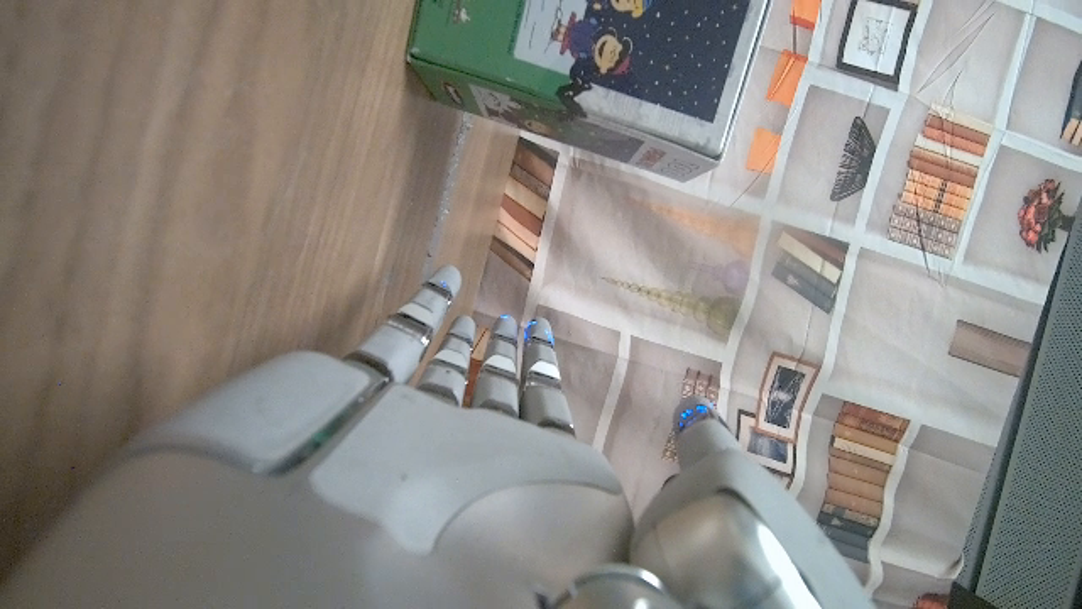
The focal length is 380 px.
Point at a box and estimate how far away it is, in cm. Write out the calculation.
Pixel: (614, 75)
Opposite edges: (430, 90), (743, 90)
Apparent span = 743 - 430 = 313 px
True span ~ 15.4 cm
Distance from the camera = focal length * true span / apparent span = 380 * 15.4 / 313 = 18.7 cm
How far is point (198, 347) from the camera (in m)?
0.104
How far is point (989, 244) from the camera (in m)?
0.555
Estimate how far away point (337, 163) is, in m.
0.143
